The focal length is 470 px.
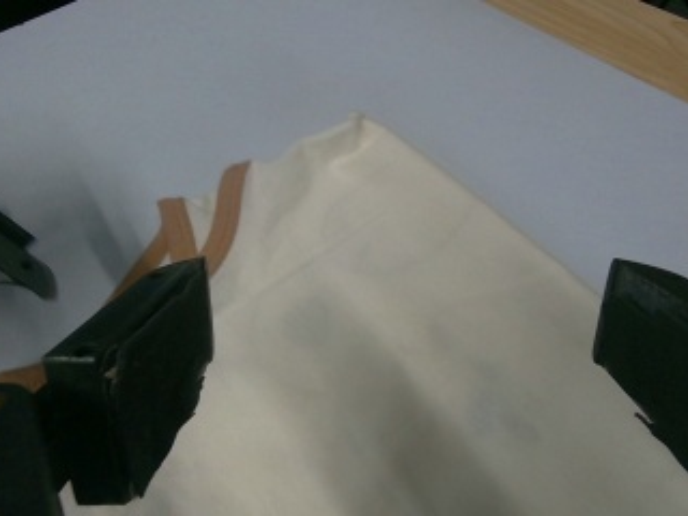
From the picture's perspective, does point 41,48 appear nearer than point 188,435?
No

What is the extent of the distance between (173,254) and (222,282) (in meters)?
0.031

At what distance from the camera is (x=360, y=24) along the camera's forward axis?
0.300 metres

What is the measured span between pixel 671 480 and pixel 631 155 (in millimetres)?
140

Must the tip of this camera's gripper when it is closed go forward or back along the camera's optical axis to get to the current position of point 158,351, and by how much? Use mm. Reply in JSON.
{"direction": "back", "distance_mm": 39}

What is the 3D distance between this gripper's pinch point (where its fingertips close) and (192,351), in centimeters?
4.9

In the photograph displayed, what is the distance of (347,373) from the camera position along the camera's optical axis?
0.174m

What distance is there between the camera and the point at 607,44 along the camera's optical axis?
0.293 meters

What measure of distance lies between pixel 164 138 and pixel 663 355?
0.836 feet

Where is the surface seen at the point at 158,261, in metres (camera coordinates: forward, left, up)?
(0.214, 0.084, -0.001)

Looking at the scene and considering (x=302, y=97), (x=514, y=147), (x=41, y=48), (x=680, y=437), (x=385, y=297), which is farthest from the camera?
(x=41, y=48)

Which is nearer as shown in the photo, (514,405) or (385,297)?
(514,405)

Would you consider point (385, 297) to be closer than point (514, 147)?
Yes

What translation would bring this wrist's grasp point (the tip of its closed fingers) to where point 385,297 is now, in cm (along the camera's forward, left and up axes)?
(7.7, -0.5, -1.0)

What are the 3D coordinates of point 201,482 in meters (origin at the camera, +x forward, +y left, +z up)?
(0.159, 0.048, -0.076)

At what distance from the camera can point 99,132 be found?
0.894ft

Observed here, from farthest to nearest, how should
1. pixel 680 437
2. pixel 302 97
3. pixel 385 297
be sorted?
pixel 302 97
pixel 385 297
pixel 680 437

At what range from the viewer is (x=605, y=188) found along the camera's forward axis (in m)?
0.204

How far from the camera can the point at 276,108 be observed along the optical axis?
265mm

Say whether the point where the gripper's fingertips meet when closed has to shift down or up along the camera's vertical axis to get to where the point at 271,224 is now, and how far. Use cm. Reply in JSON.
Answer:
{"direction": "up", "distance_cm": 2.2}

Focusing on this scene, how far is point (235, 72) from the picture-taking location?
289 millimetres

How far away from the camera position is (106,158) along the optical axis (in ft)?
0.852

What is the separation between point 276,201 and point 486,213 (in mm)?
98

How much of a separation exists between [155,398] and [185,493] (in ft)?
0.351

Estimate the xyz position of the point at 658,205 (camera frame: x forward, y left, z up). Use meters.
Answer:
(0.196, -0.135, 0.023)

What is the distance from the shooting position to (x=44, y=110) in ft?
0.959

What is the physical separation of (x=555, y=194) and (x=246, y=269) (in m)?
0.141
